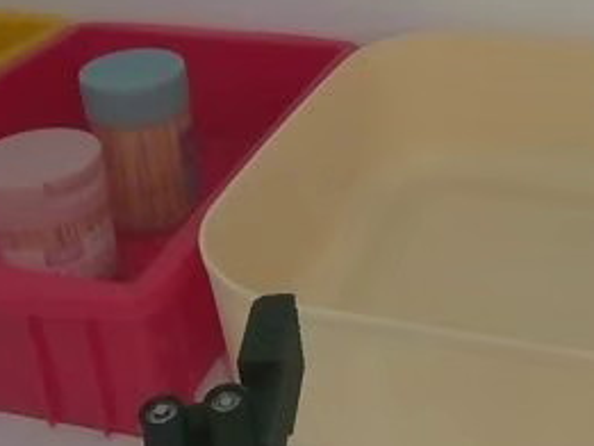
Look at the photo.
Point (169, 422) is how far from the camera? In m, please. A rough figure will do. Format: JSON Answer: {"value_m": 0.15}
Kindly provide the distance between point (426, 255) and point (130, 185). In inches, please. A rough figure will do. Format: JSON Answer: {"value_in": 6}
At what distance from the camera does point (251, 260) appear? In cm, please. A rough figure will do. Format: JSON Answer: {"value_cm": 36}
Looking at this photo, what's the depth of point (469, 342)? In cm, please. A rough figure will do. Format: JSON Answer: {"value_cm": 25}
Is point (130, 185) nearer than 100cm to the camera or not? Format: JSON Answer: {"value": true}
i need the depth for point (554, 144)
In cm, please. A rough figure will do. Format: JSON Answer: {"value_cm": 47}
